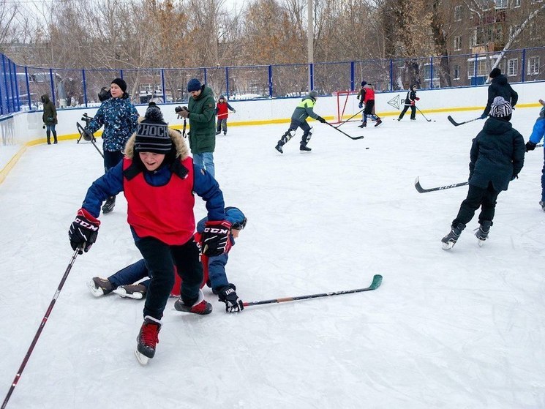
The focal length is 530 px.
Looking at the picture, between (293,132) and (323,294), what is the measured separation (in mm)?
7647

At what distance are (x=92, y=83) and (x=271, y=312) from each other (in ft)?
45.9

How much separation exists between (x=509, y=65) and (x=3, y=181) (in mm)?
20821

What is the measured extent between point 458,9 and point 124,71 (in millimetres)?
20163

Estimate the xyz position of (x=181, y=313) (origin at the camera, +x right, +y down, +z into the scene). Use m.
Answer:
(-0.52, 0.61, 2.98)

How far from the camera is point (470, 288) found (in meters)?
3.30

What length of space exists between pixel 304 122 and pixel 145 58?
1812 cm

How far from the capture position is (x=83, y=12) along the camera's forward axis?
87.6 feet

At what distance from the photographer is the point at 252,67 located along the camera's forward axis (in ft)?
55.5

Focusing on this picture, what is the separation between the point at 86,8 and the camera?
26365 millimetres

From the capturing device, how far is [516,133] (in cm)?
389

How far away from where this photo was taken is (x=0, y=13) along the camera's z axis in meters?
26.7

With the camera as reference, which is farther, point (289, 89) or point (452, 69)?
point (452, 69)

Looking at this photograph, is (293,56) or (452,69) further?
(293,56)

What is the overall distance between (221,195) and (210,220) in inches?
5.1

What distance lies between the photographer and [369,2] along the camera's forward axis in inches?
1092

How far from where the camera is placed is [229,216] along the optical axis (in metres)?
3.11

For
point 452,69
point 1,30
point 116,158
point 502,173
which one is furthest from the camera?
point 1,30

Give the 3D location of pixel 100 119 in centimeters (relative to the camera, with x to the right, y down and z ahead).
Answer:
(-163, -80, 500)

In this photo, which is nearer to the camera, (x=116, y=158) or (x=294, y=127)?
(x=116, y=158)

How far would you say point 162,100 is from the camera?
640 inches

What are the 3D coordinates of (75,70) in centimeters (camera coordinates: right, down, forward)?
(-548, -373, 1475)

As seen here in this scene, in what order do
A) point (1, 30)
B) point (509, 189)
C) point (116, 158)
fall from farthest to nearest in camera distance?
point (1, 30)
point (509, 189)
point (116, 158)
